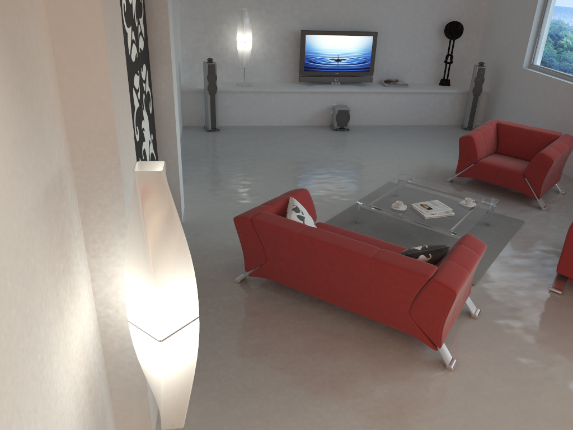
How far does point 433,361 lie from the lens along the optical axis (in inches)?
140

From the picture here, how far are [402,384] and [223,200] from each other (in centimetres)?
326

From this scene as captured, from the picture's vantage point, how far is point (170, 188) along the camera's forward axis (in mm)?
5178

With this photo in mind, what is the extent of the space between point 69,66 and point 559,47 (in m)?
7.50

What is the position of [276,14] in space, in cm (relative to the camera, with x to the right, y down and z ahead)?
(-18, -347, 858)

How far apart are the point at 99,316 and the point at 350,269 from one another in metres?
1.76

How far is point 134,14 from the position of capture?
12.5 feet

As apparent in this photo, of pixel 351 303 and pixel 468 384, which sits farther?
pixel 351 303

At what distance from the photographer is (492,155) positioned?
658 centimetres

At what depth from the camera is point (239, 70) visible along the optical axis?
892 centimetres

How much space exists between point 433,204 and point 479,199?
0.63 meters

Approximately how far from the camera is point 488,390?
3.32m

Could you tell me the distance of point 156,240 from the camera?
1.95 metres

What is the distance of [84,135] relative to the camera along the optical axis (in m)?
2.06

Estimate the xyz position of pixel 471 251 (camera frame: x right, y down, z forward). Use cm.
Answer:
(135, 26, 363)

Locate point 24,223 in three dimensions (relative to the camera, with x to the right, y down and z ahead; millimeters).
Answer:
(-837, 26, 1588)

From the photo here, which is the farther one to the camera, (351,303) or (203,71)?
(203,71)

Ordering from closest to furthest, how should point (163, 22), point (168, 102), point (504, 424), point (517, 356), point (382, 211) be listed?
point (504, 424)
point (517, 356)
point (163, 22)
point (168, 102)
point (382, 211)

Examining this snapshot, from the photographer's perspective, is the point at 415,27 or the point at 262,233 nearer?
the point at 262,233

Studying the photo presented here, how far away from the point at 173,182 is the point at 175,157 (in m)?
0.27

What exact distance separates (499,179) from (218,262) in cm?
372

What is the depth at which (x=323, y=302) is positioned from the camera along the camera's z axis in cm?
415

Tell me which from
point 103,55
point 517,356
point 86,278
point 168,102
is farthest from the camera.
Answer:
point 168,102
